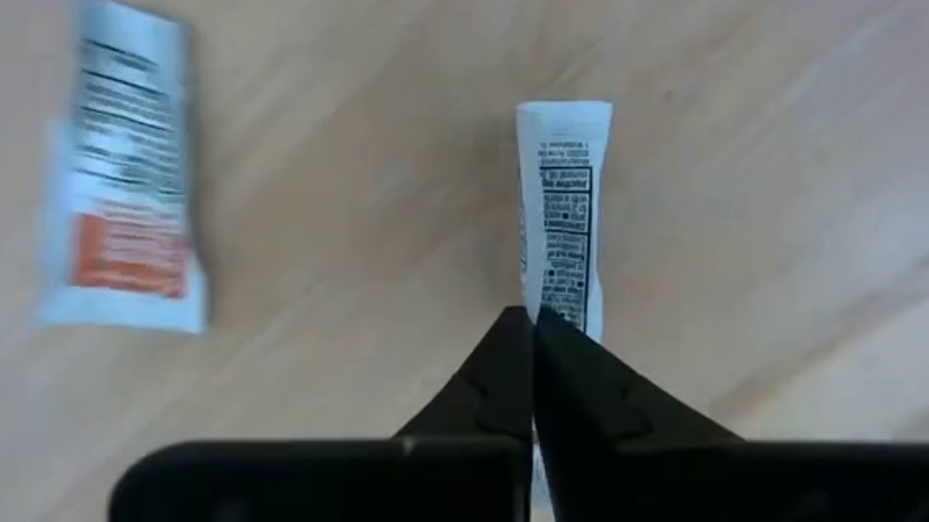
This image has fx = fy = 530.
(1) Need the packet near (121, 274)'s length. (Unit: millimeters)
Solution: 61 mm
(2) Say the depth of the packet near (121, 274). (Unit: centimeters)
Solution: 10.5 cm
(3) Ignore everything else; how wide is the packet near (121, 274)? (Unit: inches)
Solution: 0.9 in
